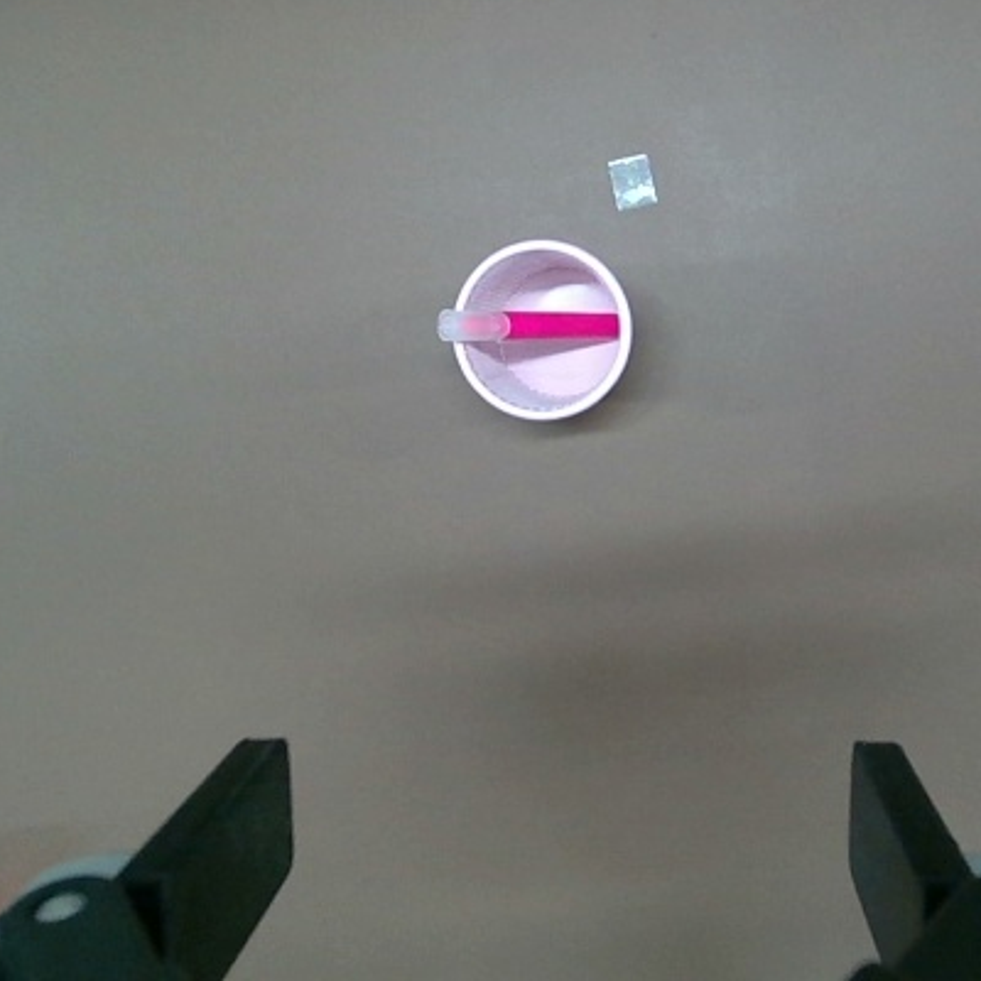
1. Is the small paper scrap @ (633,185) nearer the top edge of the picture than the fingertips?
Yes
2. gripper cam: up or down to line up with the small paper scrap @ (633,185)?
Up
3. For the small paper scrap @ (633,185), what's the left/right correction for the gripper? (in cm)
Right by 0.9 centimeters
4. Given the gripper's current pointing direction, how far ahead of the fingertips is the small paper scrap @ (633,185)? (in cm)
About 41.1 centimeters
